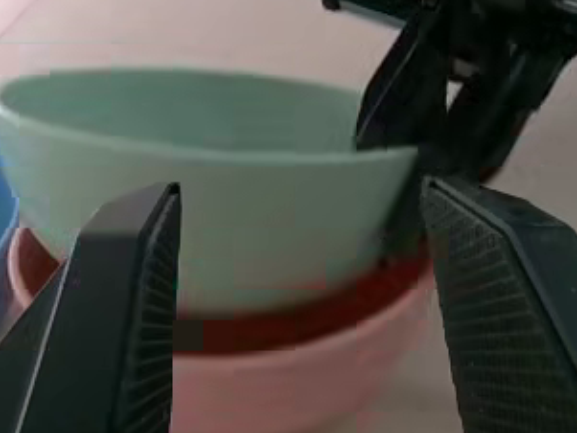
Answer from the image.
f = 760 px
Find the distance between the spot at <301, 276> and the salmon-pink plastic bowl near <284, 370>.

It comes to 2.2 cm.

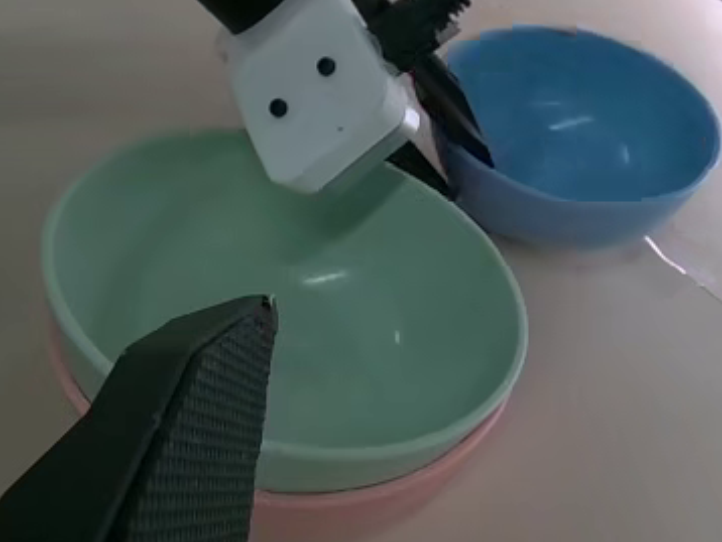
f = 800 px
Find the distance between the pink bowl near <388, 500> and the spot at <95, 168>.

It comes to 13.2 cm.

